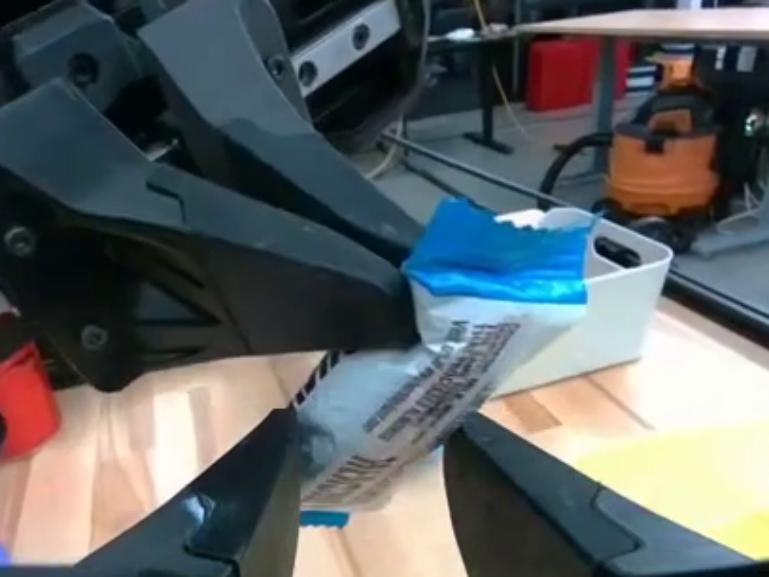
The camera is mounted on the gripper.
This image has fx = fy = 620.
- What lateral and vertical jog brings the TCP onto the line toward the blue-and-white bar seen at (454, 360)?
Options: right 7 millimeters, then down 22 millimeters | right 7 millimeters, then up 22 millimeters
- right 7 millimeters, then up 22 millimeters
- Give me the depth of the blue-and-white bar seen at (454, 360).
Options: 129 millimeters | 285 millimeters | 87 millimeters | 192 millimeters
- 87 millimeters
